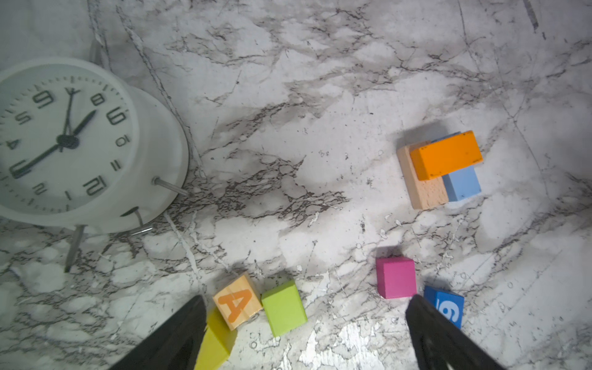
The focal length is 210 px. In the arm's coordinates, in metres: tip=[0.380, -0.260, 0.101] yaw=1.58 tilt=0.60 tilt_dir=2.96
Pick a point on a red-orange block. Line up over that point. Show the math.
Red-orange block: at (453, 153)
Spot straight below the gripper: (288, 263)
Offset right in the image ≈ 0.144 m
Offset up in the image ≈ 0.092 m
Image right, in the arm's axes = (cos(yaw), sin(yaw)) = (cos(1.58), sin(1.58)) = (-0.009, 1.000)
Image up, in the arm's axes = (-sin(yaw), cos(yaw)) = (-1.000, -0.009)
Move = offset right × image right + offset up × image up = 0.144 × (-0.009, 1.000) + 0.092 × (-1.000, -0.009) = (-0.093, 0.143) m
Target = tip + move = (0.380, -0.260) + (-0.093, 0.143) = (0.287, -0.117) m
Distance to move = √((-0.093)² + 0.143²) = 0.171 m
Lined up before the move (within 0.02 m)? 0.171 ≥ 0.02, so no
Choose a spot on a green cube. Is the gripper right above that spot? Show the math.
Green cube: at (280, 299)
Spot straight below the gripper: (288, 263)
Offset right in the image ≈ -0.007 m
Offset up in the image ≈ -0.024 m
Image right, in the arm's axes = (cos(yaw), sin(yaw)) = (cos(1.58), sin(1.58)) = (-0.009, 1.000)
Image up, in the arm's axes = (-sin(yaw), cos(yaw)) = (-1.000, -0.009)
Move = offset right × image right + offset up × image up = -0.007 × (-0.009, 1.000) + (-0.024) × (-1.000, -0.009) = (0.024, -0.007) m
Target = tip + move = (0.380, -0.260) + (0.024, -0.007) = (0.404, -0.267) m
Distance to move = √(0.024² + (-0.007)²) = 0.025 m
Lined up (within 0.02 m)? 0.025 ≥ 0.02, so no
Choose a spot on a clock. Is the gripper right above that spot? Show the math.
Clock: at (91, 137)
Spot straight below the gripper: (288, 263)
Offset right in the image ≈ -0.136 m
Offset up in the image ≈ 0.089 m
Image right, in the arm's axes = (cos(yaw), sin(yaw)) = (cos(1.58), sin(1.58)) = (-0.009, 1.000)
Image up, in the arm's axes = (-sin(yaw), cos(yaw)) = (-1.000, -0.009)
Move = offset right × image right + offset up × image up = -0.136 × (-0.009, 1.000) + 0.089 × (-1.000, -0.009) = (-0.088, -0.137) m
Target = tip + move = (0.380, -0.260) + (-0.088, -0.137) = (0.292, -0.397) m
Distance to move = √((-0.088)² + (-0.137)²) = 0.163 m
Lined up (within 0.02 m)? 0.163 ≥ 0.02, so no
